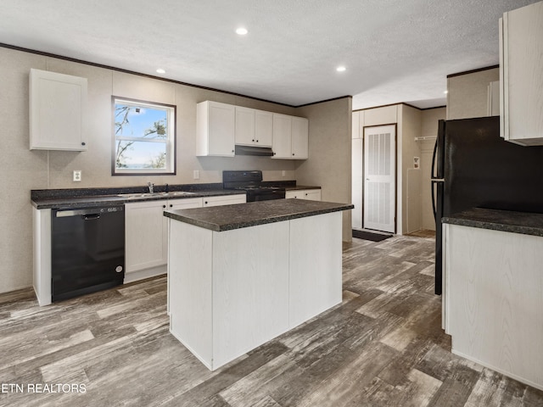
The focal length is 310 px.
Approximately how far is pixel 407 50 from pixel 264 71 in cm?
168

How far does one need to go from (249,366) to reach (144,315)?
3.88 ft

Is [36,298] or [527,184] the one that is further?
[36,298]

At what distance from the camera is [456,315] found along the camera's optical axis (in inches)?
79.9

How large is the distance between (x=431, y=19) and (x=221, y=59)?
213 cm

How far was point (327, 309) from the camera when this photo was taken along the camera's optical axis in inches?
108

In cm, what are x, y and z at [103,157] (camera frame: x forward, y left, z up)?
(373, 200, 55)

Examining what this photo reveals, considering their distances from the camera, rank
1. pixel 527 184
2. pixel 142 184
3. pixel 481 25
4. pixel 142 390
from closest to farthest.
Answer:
pixel 142 390 < pixel 527 184 < pixel 481 25 < pixel 142 184

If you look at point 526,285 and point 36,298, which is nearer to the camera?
point 526,285

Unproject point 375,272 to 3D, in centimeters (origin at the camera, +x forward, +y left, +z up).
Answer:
(380, -126, -84)

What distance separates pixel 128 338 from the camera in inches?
90.1

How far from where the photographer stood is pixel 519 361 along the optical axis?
1816 mm

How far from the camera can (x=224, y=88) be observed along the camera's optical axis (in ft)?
15.6

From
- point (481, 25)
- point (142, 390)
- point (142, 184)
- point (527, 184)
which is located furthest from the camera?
point (142, 184)

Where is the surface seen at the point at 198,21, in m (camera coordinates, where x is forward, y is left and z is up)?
(2.67, 0.63, 1.55)

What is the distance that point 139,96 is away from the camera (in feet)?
13.1

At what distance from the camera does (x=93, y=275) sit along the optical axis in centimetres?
314

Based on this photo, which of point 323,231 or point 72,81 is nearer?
point 323,231

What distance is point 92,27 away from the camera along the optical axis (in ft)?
9.05

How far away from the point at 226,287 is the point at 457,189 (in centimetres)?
208

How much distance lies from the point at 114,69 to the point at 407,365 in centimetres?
419

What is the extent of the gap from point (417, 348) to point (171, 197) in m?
2.86

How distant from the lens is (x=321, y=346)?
2188 mm
